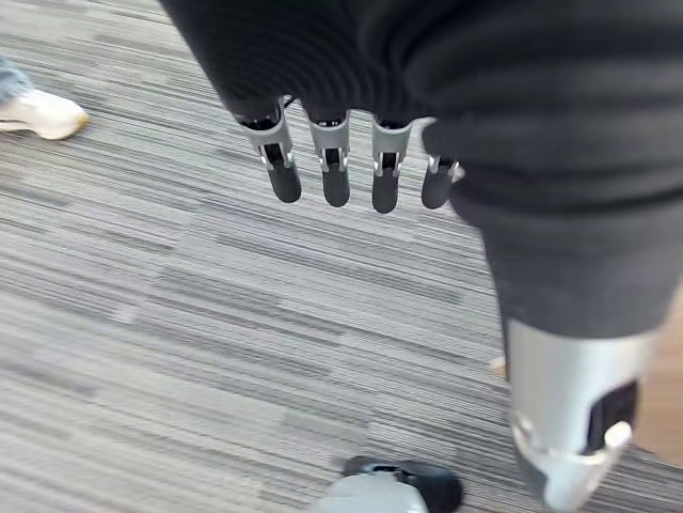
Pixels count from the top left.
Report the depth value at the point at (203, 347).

19.4 inches

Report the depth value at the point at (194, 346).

19.4 inches

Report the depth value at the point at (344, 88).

3.1 inches

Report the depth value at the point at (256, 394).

18.6 inches

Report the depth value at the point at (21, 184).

23.0 inches

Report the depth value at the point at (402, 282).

21.8 inches

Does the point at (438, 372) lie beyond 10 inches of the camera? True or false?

true

